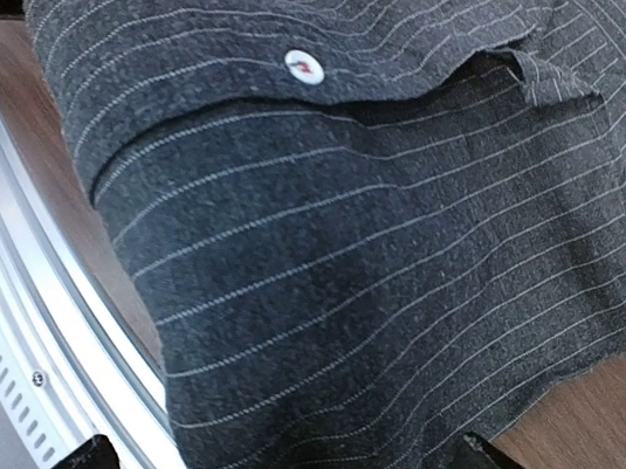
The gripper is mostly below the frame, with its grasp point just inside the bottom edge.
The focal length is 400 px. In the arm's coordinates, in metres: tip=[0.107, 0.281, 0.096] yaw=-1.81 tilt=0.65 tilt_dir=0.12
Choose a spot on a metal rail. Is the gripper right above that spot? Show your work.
Metal rail: pixel (16, 328)
Where the gripper would land: (333, 404)
Error right in the image: about -0.212 m
Error up in the image: about 0.033 m
Image right, in the arm's axes = (cos(yaw), sin(yaw)) = (cos(-1.81), sin(-1.81)) = (-0.237, -0.972)
Image up, in the arm's axes = (-sin(yaw), cos(yaw)) = (0.972, -0.237)
Move = error right * image right + error up * image up = -0.212 * (-0.237, -0.972) + 0.033 * (0.972, -0.237) = (0.082, 0.198) m
Goal = tip + move = (0.107, 0.281) + (0.082, 0.198) = (0.189, 0.479) m
Distance to move = sqrt(0.082^2 + 0.198^2) = 0.214 m
Lined up (within 0.02 m)? 0.214 >= 0.02, so no
